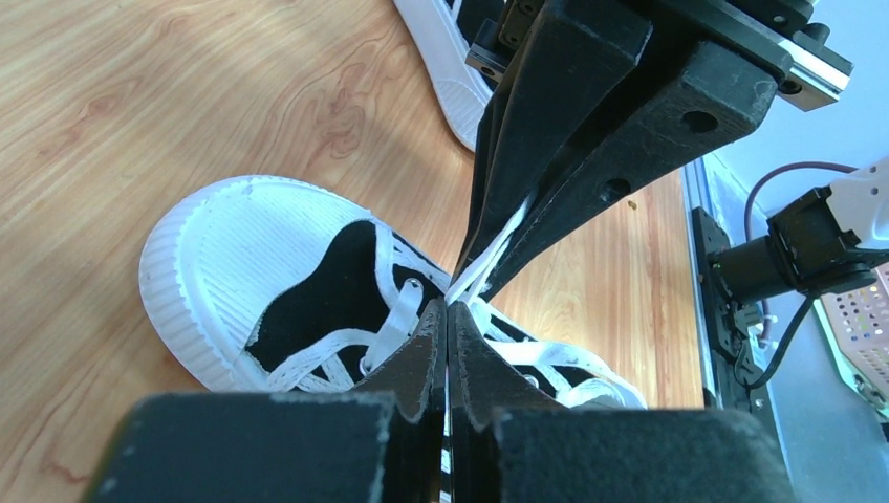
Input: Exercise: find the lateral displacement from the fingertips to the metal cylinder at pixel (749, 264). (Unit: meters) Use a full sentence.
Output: The lateral move that lines the hand up with the metal cylinder at pixel (749, 264) is 0.306 m right.
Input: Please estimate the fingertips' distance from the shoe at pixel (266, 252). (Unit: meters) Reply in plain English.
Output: Distance from the fingertips to the shoe at pixel (266, 252): 0.065 m.
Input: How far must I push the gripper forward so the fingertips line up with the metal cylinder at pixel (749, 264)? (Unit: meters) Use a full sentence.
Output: Depth-wise, along the approach, the metal cylinder at pixel (749, 264) lies in front of the fingers by 0.204 m.
